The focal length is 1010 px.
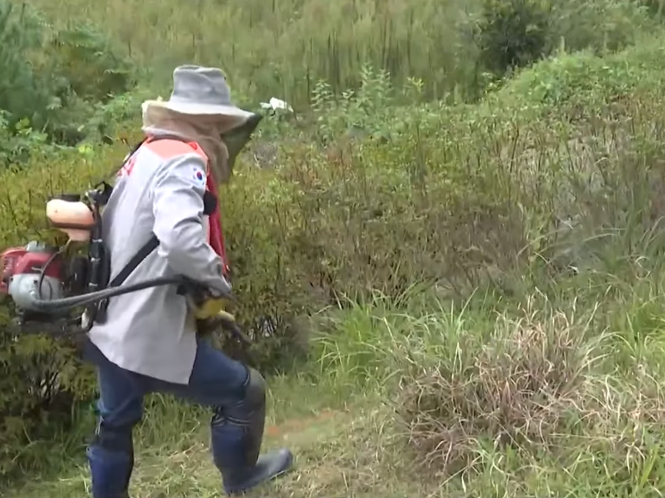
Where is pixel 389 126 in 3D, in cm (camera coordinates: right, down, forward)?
(50, -108, 882)

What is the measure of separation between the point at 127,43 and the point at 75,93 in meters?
2.53

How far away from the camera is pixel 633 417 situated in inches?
143

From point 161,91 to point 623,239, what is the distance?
7.37 metres

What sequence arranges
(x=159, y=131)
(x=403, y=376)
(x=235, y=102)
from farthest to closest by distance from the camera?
(x=235, y=102) → (x=403, y=376) → (x=159, y=131)

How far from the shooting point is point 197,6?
15769mm

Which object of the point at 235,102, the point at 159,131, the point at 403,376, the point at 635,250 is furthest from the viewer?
the point at 235,102

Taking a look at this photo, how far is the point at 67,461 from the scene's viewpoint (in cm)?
463

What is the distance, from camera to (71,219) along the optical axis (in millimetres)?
3294

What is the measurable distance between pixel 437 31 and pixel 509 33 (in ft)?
4.26

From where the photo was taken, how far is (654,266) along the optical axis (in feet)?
16.8

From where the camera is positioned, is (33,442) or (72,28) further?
(72,28)

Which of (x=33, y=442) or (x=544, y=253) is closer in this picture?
(x=33, y=442)

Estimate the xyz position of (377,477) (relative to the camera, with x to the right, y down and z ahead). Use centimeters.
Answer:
(18, 90, 397)

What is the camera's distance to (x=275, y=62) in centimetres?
1335

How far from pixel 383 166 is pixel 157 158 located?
299 cm

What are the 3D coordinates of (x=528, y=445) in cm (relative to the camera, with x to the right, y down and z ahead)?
(73, 73, 375)

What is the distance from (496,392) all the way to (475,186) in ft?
6.69

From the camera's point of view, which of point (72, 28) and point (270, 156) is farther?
point (72, 28)

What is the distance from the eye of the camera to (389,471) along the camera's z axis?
13.0 feet

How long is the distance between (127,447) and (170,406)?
44.3 inches

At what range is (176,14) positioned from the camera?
50.2 feet

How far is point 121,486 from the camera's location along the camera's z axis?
3.75 meters
